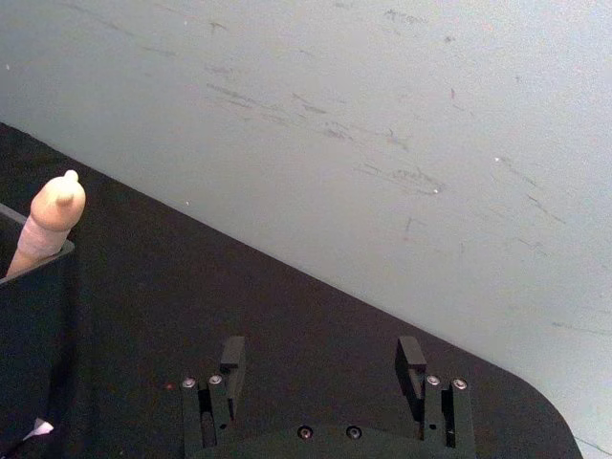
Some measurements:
* **pixel x=494, y=441 observed depth:** 353 mm
* **range to pixel x=607, y=268:** 365 mm
* **farther from camera (pixel x=251, y=102 vs pixel x=194, y=312):** Pixel x=251, y=102
